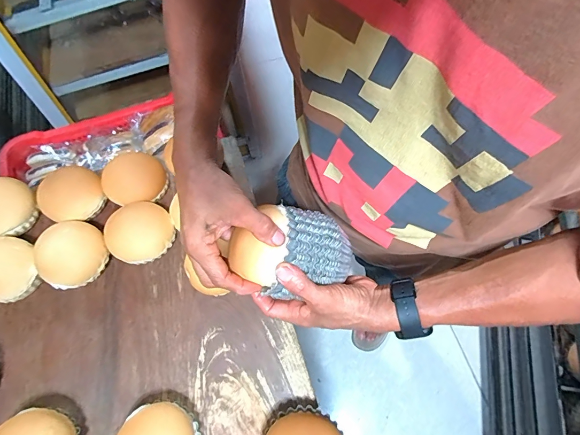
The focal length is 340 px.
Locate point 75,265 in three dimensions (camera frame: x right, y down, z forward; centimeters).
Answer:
(-29.4, 6.6, 48.1)

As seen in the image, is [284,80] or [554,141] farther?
[284,80]

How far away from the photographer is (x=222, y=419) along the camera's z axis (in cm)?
44.4

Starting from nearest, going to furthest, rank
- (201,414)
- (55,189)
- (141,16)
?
(201,414)
(55,189)
(141,16)

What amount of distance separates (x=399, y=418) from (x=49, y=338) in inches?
38.62

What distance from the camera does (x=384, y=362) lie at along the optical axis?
1114 millimetres

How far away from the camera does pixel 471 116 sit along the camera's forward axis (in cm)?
20.7

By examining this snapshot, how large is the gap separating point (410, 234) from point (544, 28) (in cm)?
23.8

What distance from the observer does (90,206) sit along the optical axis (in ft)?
1.745

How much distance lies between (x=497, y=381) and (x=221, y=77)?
1147 mm

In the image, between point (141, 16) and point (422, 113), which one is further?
point (141, 16)

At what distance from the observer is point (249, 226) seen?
0.325m

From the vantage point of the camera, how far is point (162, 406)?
0.415 meters

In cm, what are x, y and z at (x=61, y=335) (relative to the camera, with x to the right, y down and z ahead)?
(-31.9, 16.5, 49.0)

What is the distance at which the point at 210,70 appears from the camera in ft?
1.133

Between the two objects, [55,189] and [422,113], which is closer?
[422,113]

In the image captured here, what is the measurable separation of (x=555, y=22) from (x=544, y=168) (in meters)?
0.081

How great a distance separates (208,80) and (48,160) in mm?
726

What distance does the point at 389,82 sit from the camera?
9.41 inches

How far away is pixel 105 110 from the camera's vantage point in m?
1.106

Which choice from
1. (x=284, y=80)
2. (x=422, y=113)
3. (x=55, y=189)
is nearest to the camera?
(x=422, y=113)

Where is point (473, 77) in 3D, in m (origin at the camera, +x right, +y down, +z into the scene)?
(0.104, -0.079, 0.191)

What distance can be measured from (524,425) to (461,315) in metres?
0.909
